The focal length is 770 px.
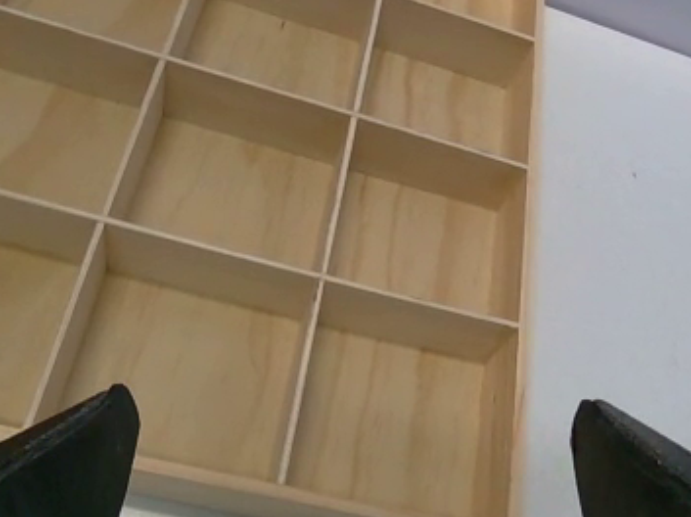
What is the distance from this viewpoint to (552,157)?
53.3 centimetres

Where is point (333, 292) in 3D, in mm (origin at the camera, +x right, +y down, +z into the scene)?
(-6, 18, 394)

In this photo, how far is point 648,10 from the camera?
608 mm

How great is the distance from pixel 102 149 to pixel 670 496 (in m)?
0.401

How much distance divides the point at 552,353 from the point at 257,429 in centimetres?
18.5

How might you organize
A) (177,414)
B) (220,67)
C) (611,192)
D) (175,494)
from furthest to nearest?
(611,192)
(220,67)
(177,414)
(175,494)

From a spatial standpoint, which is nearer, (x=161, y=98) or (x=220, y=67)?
(x=161, y=98)

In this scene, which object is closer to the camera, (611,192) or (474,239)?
(474,239)

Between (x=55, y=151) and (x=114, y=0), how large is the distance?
0.396 feet

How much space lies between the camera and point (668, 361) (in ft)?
1.543

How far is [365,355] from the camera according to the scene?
0.418 metres

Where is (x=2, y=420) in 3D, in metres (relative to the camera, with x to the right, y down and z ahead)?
(-0.159, 0.076, 0.358)

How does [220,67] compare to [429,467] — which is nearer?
[429,467]

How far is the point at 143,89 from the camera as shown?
450 mm

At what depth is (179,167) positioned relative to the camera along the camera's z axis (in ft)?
1.477

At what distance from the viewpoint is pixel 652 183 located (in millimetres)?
545

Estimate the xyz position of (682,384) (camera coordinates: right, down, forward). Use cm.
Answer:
(21.1, 7.9, 46.4)

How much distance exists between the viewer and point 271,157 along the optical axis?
46.9 centimetres

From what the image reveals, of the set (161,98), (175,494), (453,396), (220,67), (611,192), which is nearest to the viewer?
(175,494)

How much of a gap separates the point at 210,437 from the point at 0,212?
148 mm

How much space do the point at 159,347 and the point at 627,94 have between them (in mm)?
402

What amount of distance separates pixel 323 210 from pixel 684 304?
249 millimetres

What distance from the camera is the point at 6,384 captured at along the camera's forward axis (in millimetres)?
367
